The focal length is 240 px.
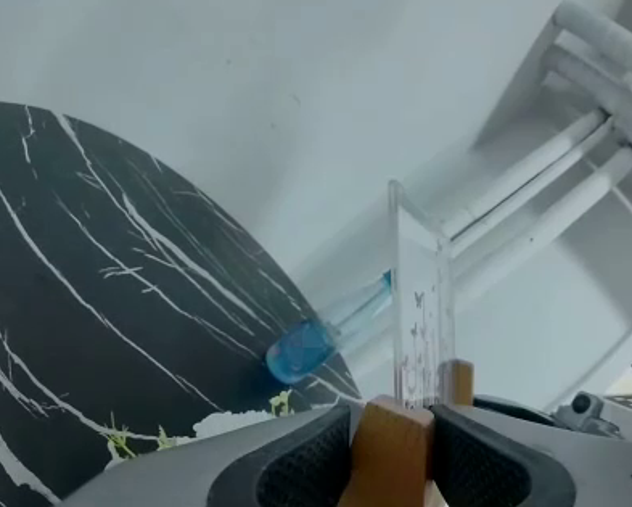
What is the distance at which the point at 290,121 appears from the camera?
0.548 metres

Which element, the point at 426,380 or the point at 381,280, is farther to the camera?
the point at 381,280

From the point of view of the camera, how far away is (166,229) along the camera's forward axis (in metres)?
0.373

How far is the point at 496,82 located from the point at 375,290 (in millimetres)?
931

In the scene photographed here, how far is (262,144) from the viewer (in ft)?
1.846

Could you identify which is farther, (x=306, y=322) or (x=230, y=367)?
(x=306, y=322)

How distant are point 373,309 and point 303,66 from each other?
0.497 m

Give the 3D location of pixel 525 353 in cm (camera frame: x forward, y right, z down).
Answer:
(60.4, 72.6, 34.5)

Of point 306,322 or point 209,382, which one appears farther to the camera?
point 306,322

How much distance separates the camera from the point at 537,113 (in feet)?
2.593

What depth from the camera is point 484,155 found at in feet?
2.832

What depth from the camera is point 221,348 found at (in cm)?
29.8

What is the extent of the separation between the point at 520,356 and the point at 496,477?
0.913m

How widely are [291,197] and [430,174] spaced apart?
1.952 feet

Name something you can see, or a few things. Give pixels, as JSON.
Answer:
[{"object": "clear panel", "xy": [420, 308]}]

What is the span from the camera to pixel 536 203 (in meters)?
0.581

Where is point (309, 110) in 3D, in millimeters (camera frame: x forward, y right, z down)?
(545, -27, -331)

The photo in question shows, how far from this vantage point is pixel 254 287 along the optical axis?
46.4cm
